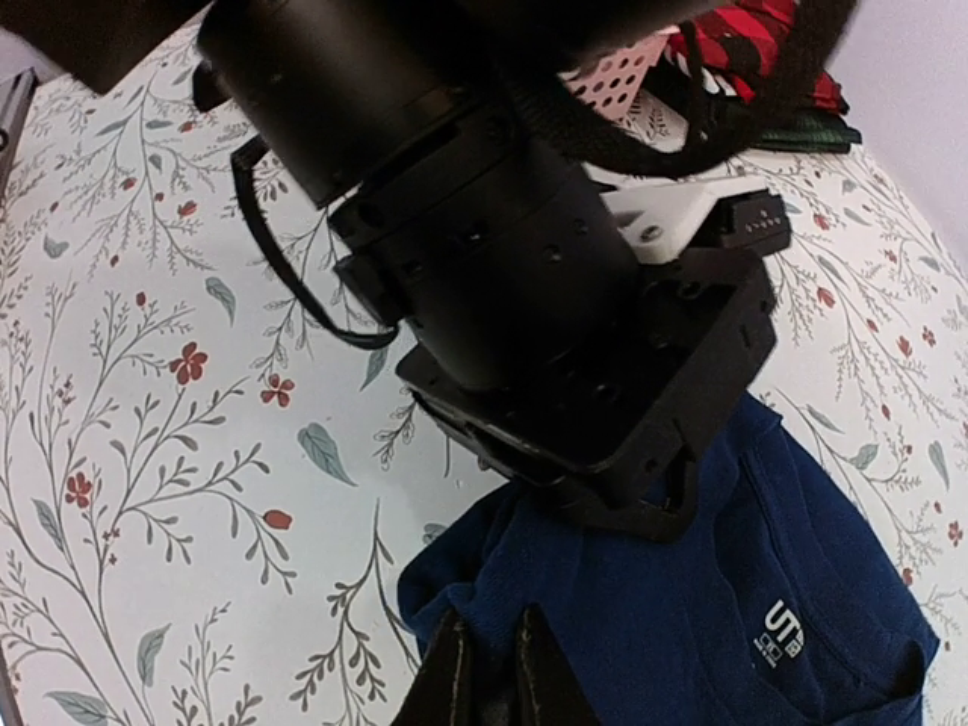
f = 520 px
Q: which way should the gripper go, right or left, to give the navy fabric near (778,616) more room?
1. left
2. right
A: 1
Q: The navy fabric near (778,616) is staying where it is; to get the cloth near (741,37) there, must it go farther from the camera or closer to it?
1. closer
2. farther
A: 1
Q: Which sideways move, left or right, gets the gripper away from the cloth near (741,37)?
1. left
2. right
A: 1
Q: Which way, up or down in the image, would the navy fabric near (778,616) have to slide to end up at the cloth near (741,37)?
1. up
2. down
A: 1
